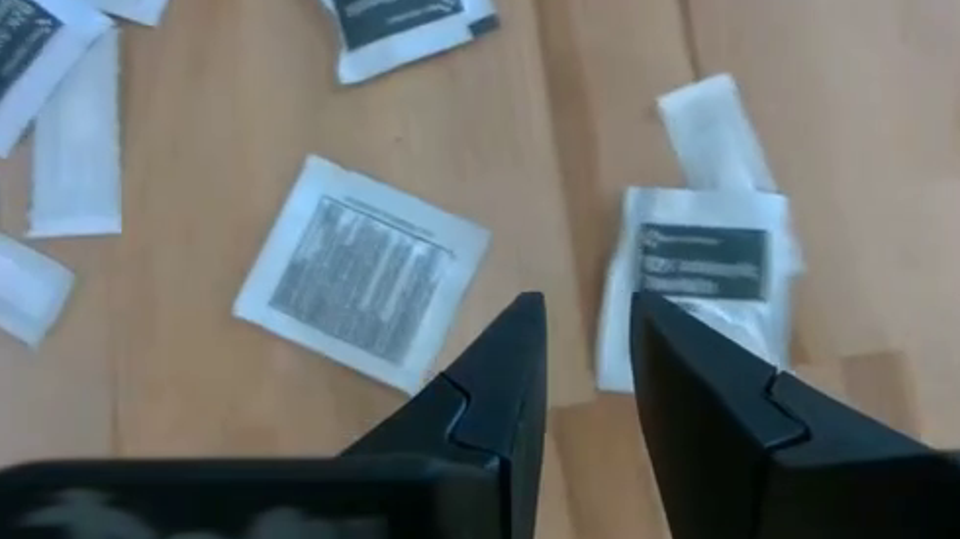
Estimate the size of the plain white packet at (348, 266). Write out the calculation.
True size ≈ 5.7 cm
Edge pixels: (270, 231), (454, 315)
Apparent size = √((454 - 270)² + (315 - 231)²) = 202 px
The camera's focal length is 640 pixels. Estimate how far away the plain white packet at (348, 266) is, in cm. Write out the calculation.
Depth = focal length · true size / apparent size = 640 · 5.7 / 202 = 18.1 cm
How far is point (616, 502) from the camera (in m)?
0.171
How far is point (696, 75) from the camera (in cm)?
18.9
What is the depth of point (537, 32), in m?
0.191
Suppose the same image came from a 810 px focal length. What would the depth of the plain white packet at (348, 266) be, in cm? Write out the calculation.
Depth = focal length · true size / apparent size = 810 · 5.7 / 202 = 22.9 cm
